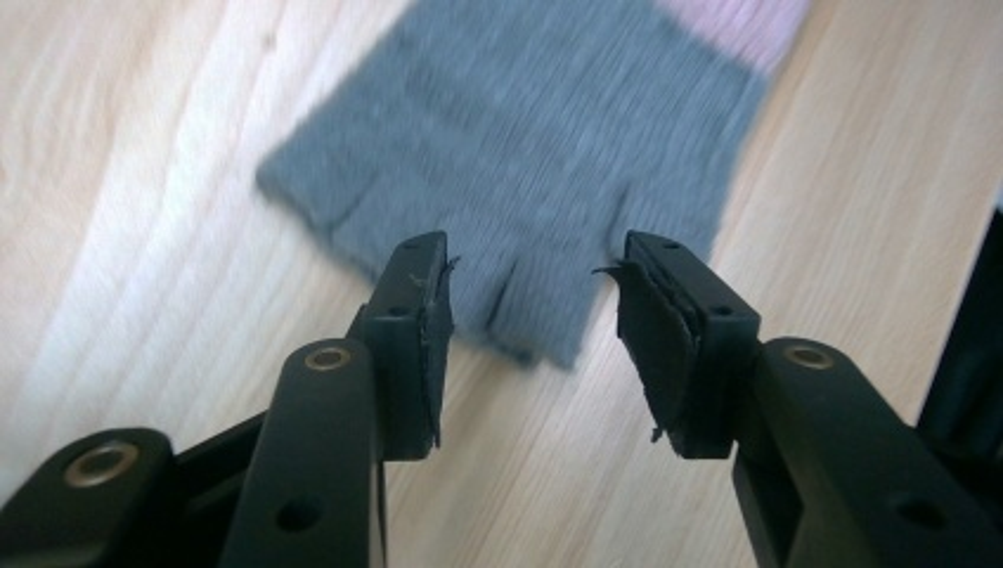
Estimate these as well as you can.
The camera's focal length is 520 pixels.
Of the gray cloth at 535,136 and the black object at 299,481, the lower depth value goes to the black object.
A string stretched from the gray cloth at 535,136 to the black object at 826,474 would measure 5 inches.
